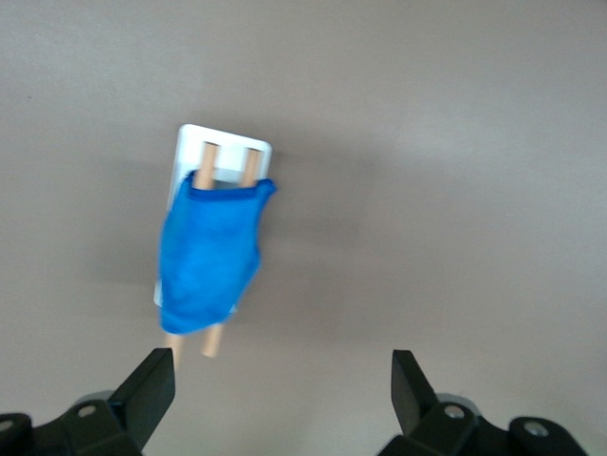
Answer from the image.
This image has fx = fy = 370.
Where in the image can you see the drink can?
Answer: I don't see a drink can.
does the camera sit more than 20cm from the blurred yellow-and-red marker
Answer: I don't see a blurred yellow-and-red marker.
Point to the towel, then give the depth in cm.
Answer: (209, 251), 36cm
